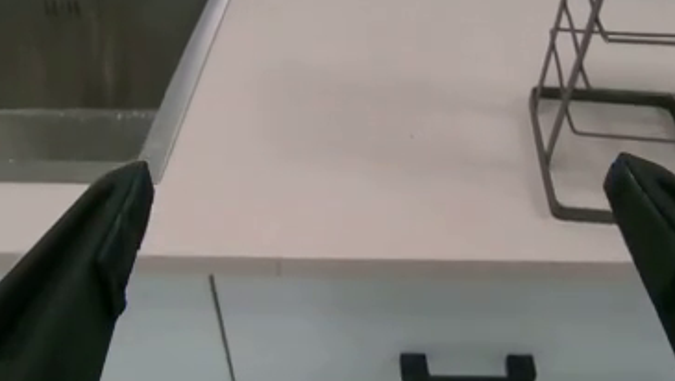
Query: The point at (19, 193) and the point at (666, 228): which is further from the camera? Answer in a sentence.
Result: From the camera's viewpoint, the farther of the point at (19, 193) and the point at (666, 228) is the point at (19, 193).
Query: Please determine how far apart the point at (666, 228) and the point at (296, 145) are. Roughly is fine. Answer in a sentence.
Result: The vector from the point at (666, 228) to the point at (296, 145) has a length of 0.36 m.
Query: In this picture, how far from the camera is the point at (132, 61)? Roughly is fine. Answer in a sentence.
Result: The point at (132, 61) appears at a camera distance of 0.75 m.
